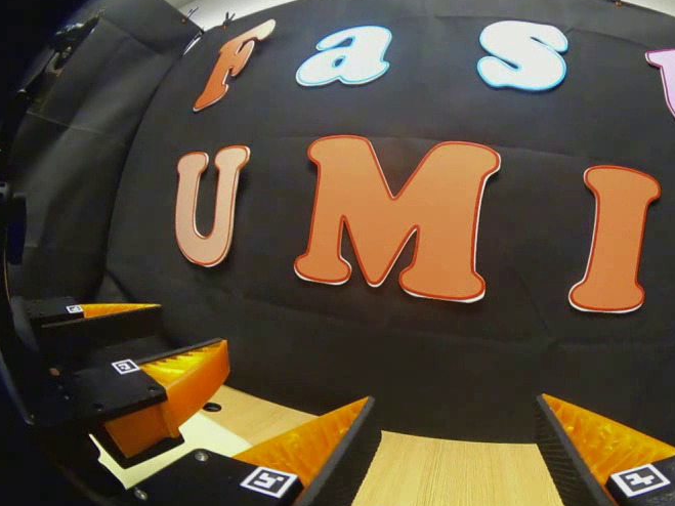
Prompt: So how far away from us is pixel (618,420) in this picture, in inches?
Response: 16.0 in

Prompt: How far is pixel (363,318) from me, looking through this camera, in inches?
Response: 23.9 in

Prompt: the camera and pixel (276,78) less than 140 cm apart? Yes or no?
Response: yes

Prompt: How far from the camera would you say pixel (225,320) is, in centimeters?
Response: 74.8 cm

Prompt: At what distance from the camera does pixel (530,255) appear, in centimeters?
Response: 47.9 cm

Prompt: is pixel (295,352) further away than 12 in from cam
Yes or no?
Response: yes

